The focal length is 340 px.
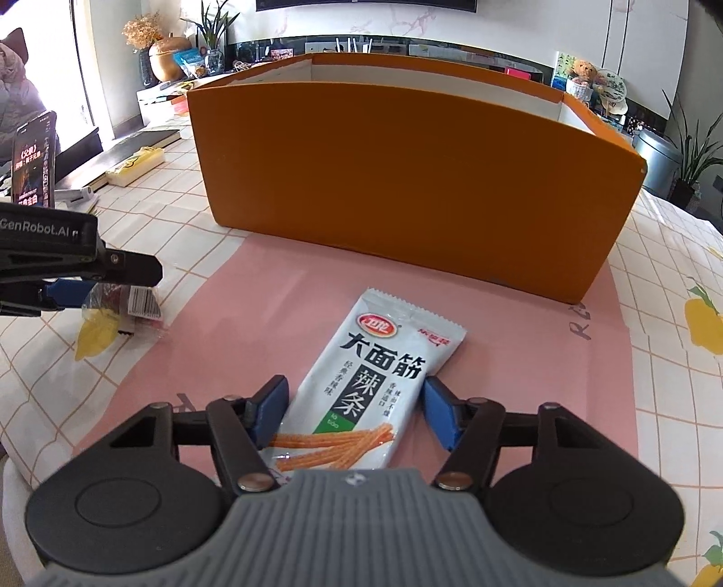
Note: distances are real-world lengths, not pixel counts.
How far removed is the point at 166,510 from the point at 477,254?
7.97 inches

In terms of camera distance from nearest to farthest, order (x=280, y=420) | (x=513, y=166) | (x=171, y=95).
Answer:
(x=280, y=420), (x=513, y=166), (x=171, y=95)

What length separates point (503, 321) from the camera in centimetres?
19.2

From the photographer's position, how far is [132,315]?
0.552 ft

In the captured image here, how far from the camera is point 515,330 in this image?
187 millimetres

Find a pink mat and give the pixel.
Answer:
(253,316)

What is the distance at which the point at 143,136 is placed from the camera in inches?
16.89

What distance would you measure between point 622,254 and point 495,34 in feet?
5.412

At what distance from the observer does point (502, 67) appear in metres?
1.322

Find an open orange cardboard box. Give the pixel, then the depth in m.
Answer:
(416, 180), 0.180 m

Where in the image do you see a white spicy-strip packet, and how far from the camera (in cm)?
(374, 384), 14.0 cm

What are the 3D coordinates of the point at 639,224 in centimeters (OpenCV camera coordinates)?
(33.8, -9.5, 29.2)

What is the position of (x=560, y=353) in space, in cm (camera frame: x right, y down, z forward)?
(12.1, 3.0, 17.5)

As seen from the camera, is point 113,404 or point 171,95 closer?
point 113,404

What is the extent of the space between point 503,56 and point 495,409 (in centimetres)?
189.2

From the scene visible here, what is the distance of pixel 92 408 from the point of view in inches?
5.63

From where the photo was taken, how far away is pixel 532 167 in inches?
5.90

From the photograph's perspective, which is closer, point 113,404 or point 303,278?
point 113,404

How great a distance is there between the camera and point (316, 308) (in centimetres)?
19.9

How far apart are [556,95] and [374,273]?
283 mm
